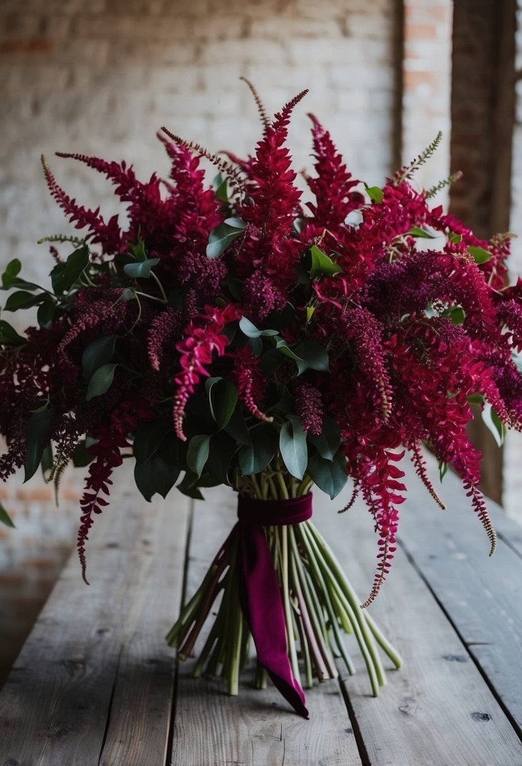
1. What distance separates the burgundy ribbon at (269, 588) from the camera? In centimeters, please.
106.0 centimetres
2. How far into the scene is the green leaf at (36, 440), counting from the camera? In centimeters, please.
98.3 centimetres
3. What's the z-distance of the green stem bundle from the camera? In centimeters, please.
109.1 centimetres
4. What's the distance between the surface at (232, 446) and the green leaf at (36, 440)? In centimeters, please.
17.1 centimetres
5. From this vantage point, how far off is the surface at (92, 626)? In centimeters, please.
126.4 centimetres
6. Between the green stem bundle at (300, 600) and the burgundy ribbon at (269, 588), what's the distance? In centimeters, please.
4.7 centimetres
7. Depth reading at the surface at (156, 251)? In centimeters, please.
102.0 centimetres
